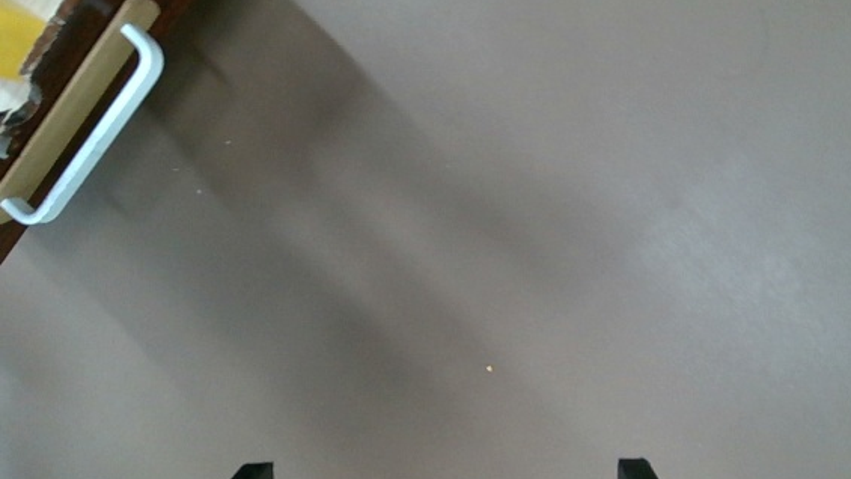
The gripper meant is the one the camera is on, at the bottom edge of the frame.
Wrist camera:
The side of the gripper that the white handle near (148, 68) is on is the left.
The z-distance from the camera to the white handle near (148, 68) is 15 in.
